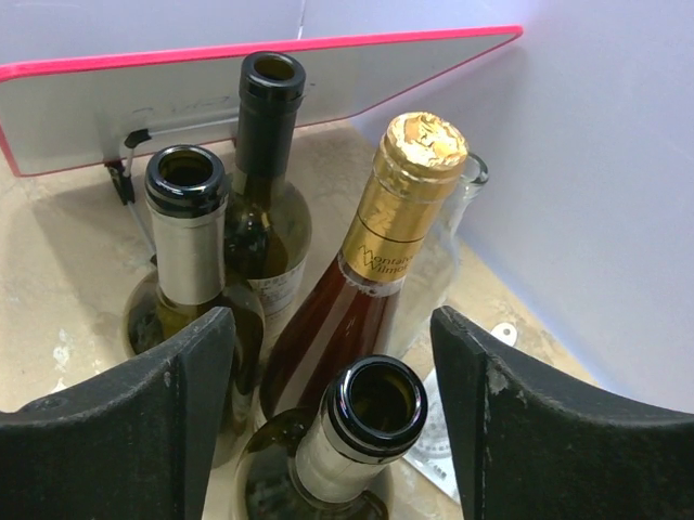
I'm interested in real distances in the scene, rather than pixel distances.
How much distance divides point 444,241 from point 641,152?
0.229 meters

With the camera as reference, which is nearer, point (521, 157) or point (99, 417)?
point (99, 417)

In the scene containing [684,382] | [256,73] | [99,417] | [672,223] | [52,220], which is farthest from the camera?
[52,220]

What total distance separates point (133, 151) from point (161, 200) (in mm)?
341

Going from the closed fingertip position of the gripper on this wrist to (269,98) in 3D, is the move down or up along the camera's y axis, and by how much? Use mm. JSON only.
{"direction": "up", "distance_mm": 89}

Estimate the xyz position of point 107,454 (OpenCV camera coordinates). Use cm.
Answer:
(-3.5, 2.9, 6.8)

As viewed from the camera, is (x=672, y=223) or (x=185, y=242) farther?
(x=672, y=223)

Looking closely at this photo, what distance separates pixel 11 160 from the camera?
14.90 inches

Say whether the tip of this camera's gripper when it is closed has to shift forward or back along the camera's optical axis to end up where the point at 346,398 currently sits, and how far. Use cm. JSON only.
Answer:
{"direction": "back", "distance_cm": 2.1}

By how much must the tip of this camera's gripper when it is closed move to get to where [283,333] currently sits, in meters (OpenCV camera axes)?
(-0.030, 0.022, 0.108)

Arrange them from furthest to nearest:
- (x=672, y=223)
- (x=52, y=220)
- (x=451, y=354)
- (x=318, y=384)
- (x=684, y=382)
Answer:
(x=52, y=220) → (x=684, y=382) → (x=672, y=223) → (x=318, y=384) → (x=451, y=354)

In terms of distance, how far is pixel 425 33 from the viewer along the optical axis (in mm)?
351

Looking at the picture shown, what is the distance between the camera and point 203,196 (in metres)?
0.159

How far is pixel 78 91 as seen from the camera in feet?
0.857

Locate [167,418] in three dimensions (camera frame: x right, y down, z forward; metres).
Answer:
(-0.036, 0.031, 0.092)

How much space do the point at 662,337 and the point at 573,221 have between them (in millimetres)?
132

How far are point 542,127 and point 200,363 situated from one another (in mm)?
435

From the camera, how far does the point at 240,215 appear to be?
0.263 meters

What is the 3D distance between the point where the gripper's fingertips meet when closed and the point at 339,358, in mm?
80

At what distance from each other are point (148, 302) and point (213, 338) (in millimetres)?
117

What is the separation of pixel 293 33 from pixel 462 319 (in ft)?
2.306

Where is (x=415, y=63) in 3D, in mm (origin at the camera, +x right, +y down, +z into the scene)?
(61, -174, 419)

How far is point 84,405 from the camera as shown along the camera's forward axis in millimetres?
71

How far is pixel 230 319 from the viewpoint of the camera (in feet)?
0.474

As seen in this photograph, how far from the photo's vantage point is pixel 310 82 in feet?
1.283

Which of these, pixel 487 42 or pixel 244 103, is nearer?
pixel 244 103

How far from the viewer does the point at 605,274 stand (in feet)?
1.496
